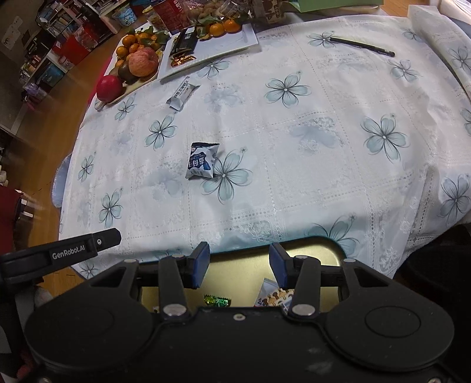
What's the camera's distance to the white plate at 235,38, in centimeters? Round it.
44 cm
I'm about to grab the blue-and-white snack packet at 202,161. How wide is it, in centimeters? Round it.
4 cm
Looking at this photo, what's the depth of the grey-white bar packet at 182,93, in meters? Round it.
0.40 m
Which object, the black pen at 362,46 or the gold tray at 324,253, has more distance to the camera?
The black pen
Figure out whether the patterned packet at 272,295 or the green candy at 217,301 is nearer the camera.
The patterned packet
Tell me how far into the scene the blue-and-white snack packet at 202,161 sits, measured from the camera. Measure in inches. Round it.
13 in
